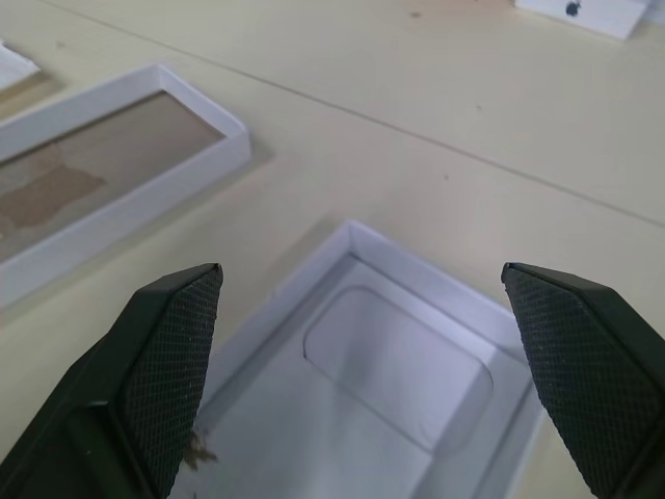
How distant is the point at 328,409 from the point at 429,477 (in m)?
0.042

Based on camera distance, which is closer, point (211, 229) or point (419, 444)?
point (419, 444)

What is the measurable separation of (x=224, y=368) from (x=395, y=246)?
86 mm

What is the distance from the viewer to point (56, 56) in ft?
1.017

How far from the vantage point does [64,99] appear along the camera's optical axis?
0.250 meters

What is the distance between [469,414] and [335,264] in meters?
0.084

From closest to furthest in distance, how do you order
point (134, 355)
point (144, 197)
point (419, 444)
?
1. point (134, 355)
2. point (419, 444)
3. point (144, 197)

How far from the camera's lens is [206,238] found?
0.203 meters

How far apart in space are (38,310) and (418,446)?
17.1cm

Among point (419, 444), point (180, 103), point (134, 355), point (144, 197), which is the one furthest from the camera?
point (180, 103)

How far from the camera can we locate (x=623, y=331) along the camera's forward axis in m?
0.066

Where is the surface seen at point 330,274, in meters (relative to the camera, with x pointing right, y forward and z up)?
(0.002, 0.190, -0.012)

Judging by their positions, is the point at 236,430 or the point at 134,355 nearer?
the point at 134,355

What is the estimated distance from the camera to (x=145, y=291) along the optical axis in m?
0.077

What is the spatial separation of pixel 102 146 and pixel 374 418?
0.723 feet

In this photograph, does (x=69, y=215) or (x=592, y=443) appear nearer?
(x=592, y=443)

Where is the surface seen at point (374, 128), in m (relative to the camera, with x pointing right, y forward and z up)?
(0.030, 0.256, 0.075)

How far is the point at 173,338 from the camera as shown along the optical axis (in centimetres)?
7.3

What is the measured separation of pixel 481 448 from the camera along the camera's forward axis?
14.5cm

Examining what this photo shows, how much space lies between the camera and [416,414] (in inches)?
6.01

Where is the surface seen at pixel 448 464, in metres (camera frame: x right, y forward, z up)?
(0.042, 0.141, -0.075)

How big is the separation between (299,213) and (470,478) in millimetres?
138

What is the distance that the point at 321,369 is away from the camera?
0.162 meters
